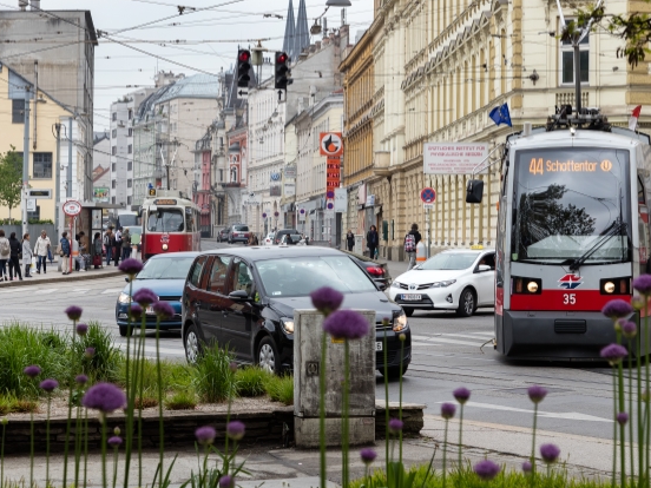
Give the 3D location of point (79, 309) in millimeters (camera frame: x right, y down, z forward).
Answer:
(-878, 233, 4903)

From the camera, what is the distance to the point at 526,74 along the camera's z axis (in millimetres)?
45782

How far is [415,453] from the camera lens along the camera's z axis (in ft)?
32.3

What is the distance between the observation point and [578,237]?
60.6ft

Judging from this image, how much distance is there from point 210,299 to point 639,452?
44.0 ft

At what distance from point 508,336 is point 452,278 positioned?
11909 millimetres

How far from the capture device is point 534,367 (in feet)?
61.2

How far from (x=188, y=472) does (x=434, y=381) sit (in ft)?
26.1

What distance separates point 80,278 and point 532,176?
3645cm

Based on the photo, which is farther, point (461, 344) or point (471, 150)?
point (471, 150)

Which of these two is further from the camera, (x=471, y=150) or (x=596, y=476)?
(x=471, y=150)

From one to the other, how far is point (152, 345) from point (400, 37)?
5800 cm

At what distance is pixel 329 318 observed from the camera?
10.2 feet

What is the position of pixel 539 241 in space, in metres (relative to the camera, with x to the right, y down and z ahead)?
(2.92, -0.04, 18.61)

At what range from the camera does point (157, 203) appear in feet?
193

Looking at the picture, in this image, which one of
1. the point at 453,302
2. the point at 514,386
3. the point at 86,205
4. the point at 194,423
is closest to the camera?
the point at 194,423

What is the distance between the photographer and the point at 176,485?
798cm

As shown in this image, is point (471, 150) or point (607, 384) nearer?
point (607, 384)

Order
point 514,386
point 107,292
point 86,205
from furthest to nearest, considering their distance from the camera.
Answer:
point 86,205 > point 107,292 > point 514,386

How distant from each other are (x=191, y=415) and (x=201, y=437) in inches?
241

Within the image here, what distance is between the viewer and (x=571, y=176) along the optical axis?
18.7 m

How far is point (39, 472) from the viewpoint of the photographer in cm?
877

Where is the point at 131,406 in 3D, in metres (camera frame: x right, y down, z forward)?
(-0.56, 0.47, 3.97)
